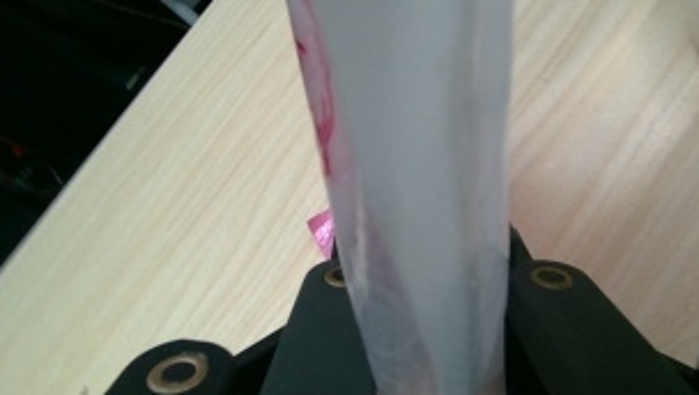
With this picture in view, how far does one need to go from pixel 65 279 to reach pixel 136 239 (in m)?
0.078

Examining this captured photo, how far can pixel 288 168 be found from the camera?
26.0cm

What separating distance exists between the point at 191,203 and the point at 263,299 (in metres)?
0.101

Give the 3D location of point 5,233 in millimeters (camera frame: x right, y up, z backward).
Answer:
(-841, -88, -1288)

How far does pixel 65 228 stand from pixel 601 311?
41.5 cm

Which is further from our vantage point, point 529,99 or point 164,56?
point 164,56

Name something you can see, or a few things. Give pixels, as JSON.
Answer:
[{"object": "pouch", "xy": [419, 99]}]

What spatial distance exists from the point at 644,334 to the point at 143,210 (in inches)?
11.71

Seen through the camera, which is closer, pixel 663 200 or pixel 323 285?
pixel 323 285

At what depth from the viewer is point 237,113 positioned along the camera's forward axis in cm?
31.7

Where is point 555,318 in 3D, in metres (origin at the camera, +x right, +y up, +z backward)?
(0.029, -0.017, -0.067)

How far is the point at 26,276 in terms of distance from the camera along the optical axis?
0.402 meters

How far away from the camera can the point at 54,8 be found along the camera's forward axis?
136.5 cm

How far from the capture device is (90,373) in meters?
0.286

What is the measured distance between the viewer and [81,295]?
1.095 feet

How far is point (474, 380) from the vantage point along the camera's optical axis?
0.207ft

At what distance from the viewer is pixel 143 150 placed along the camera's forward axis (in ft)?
1.234

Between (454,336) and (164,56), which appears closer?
(454,336)
